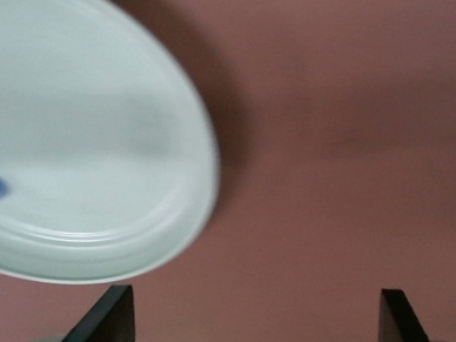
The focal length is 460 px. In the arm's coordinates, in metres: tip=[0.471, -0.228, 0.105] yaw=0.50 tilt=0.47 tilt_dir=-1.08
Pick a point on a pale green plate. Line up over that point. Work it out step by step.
Pale green plate: pixel (47, 113)
Where the gripper would land: (266, 146)
Error right in the picture ≈ -0.118 m
Error up in the picture ≈ 0.026 m
Picture right, in the arm's axes = (cos(yaw), sin(yaw)) = (cos(0.50), sin(0.50)) = (0.878, 0.479)
Picture up, in the arm's axes = (-sin(yaw), cos(yaw)) = (-0.479, 0.878)
Move = error right · picture right + error up · picture up = -0.118 · (0.878, 0.479) + 0.026 · (-0.479, 0.878) = (-0.116, -0.034) m
New position = tip + move = (0.471, -0.228) + (-0.116, -0.034) = (0.355, -0.262) m
Length of the move = √((-0.116)² + (-0.034)²) = 0.121 m
Lined up before moving (within 0.02 m)? 0.121 ≥ 0.02, so no
